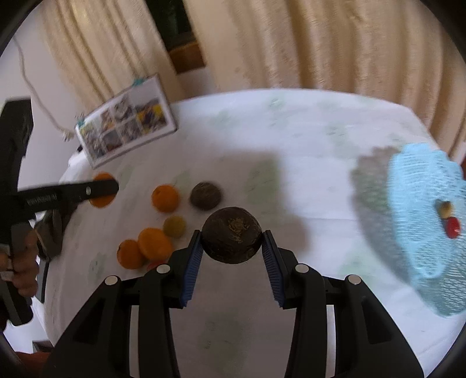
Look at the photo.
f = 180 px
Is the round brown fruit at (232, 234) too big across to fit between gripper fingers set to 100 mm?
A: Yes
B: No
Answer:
B: No
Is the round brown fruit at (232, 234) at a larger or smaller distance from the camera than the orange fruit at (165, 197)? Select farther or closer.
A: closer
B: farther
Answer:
A: closer
